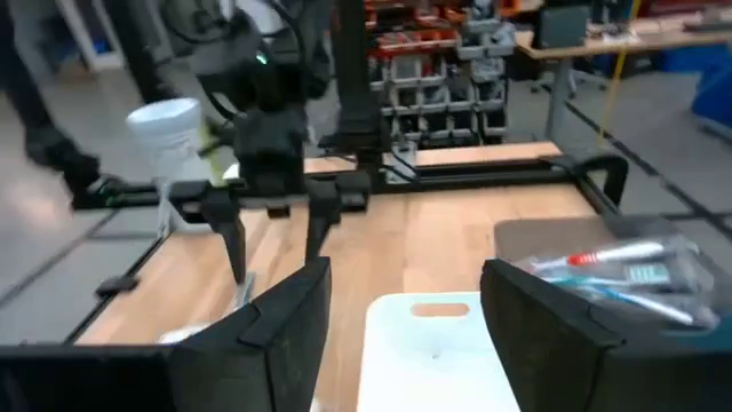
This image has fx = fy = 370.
The surface at column 399, row 366 has a depth from the camera of 39.7 cm.
The surface at column 50, row 394 is at a depth of 3.6 cm.
Measured from the camera, the surface at column 544, row 50 is 219.3 cm away.
Along the camera's viewing axis, the surface at column 225, row 280 is 56.7 cm out.
The estimated distance from the surface at column 544, row 50 to the surface at column 399, row 366 is 234.8 cm.
The surface at column 492, row 286 lies at roughly 9.4 cm from the camera.
Comparing the surface at column 411, row 216 and the surface at column 667, row 124, the smaller distance from the camera belongs to the surface at column 411, row 216.
